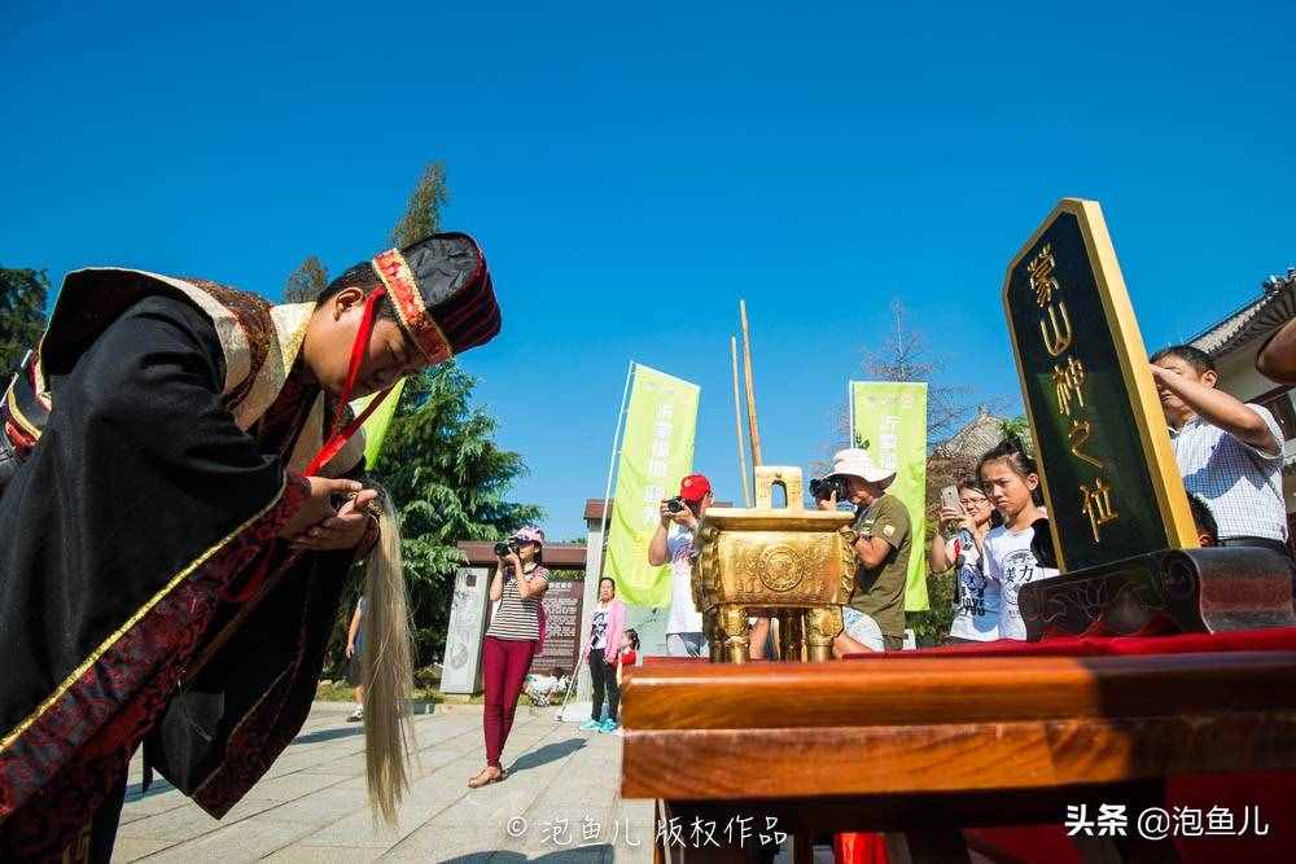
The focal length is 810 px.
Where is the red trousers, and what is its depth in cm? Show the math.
Location: (503, 688)
Endpoints: (491, 764), (511, 639)
Size in the image = sqrt((511 - 491)^2 + (764 - 639)^2) = 127 px
True size ≈ 74.0 cm
Distance = focal length * true size / size in the image = 810 * 74.0 / 127 = 472.0 cm
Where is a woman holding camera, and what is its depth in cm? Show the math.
Location: (509, 640)
Endpoints: (484, 785), (530, 526)
Size in the image = sqrt((530 - 484)^2 + (785 - 526)^2) = 263 px
True size ≈ 157.8 cm
Distance = focal length * true size / size in the image = 810 * 157.8 / 263 = 486.0 cm
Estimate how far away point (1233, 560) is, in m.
1.65
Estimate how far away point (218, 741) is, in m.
2.07
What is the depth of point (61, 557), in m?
1.65
